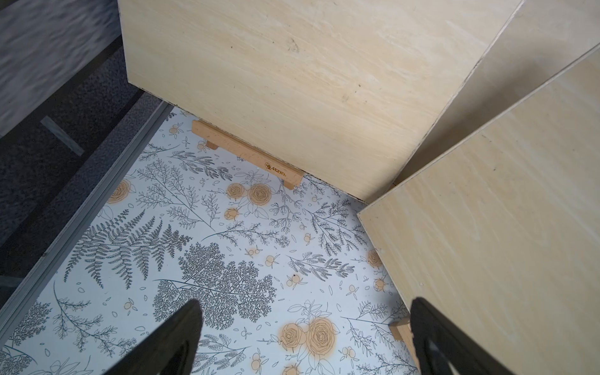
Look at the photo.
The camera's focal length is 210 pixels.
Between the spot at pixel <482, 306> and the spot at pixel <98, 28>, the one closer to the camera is the spot at pixel <482, 306>.
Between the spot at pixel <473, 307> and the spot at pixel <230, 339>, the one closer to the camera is the spot at pixel <473, 307>.
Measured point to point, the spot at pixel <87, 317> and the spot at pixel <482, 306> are 45.0 centimeters apart.
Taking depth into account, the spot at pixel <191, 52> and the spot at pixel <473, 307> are 45.6 centimeters apart.
